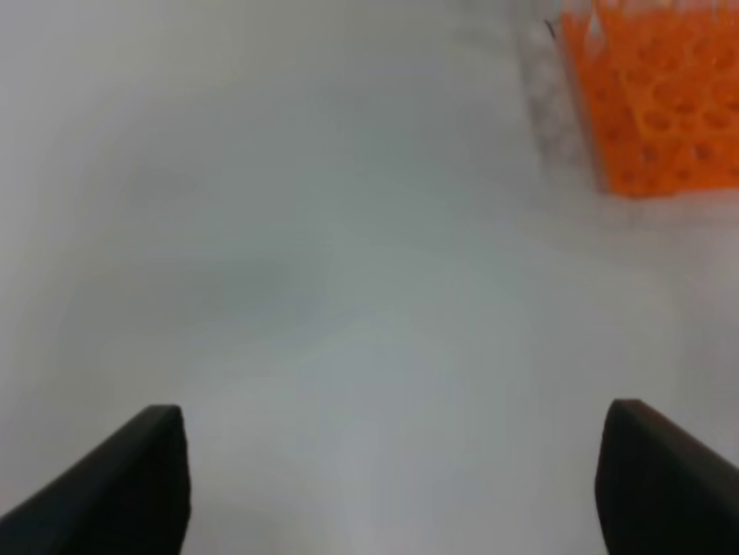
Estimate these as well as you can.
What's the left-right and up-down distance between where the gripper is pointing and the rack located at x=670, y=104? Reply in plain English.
Needs 17.3 centimetres to the right and 0.8 centimetres up to point at the rack located at x=670, y=104.
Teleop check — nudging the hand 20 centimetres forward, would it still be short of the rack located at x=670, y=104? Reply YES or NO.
YES
